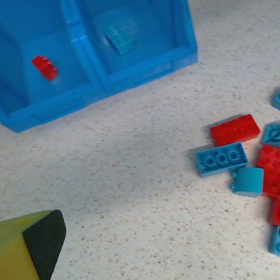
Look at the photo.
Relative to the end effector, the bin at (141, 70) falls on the left.
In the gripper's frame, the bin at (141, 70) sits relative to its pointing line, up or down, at 1.2 centimetres up.
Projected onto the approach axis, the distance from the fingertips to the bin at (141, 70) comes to 27.6 centimetres.
